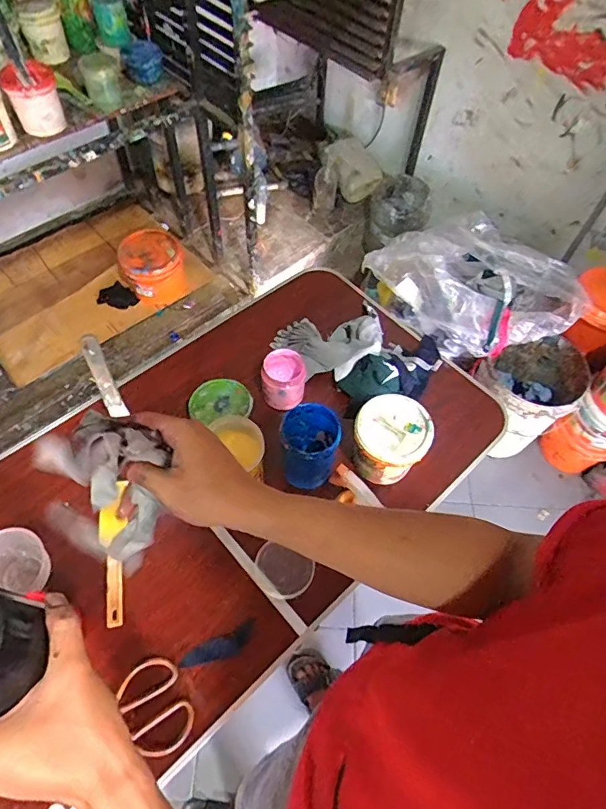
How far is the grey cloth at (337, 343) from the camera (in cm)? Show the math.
Endpoints: (271, 349), (382, 329)
Real size ≈ 23.8 cm
Apparent size = √((382 − 271)² + (349 − 329)²) = 113 px
Focal length ≈ 480 px
Depth = focal length × real size / apparent size = 480 × 23.8 / 113 = 101.1 cm
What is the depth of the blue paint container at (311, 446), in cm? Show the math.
Endpoints: (310, 403), (310, 491)
Real size ≈ 15.7 cm
Apparent size = 491 − 403 = 88 px
Depth = focal length × real size / apparent size = 480 × 15.7 / 88 = 85.6 cm
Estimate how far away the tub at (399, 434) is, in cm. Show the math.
Endpoints: (391, 394), (391, 485)
Real size ≈ 16.2 cm
Apparent size = 485 − 394 = 91 px
Depth = focal length × real size / apparent size = 480 × 16.2 / 91 = 85.5 cm
